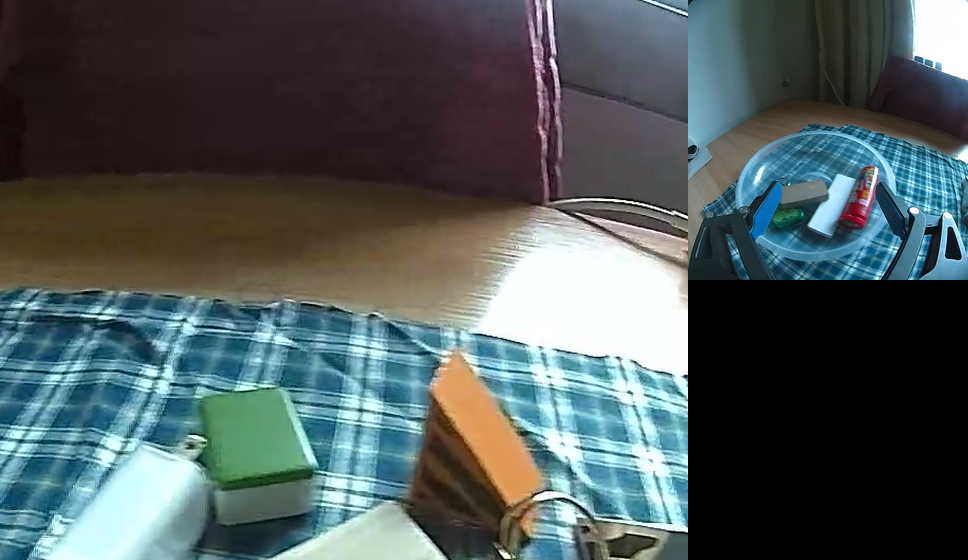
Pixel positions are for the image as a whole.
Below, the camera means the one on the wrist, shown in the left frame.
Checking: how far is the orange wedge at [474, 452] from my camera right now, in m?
0.177 m
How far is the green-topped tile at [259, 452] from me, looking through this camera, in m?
0.179 m
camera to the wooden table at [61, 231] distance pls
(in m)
0.352 m
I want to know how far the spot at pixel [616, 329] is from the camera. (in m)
0.309 m
